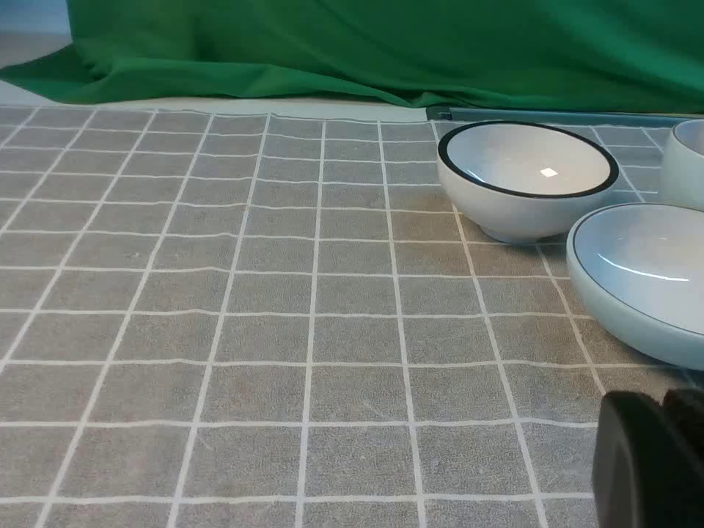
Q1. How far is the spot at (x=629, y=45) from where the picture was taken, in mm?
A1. 600 millimetres

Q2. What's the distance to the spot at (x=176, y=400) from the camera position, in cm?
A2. 31.0 centimetres

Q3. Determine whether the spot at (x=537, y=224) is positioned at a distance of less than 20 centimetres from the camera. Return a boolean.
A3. False

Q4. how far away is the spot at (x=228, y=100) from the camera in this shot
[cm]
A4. 61.4 centimetres

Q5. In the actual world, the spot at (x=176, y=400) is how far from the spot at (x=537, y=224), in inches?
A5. 8.8 inches

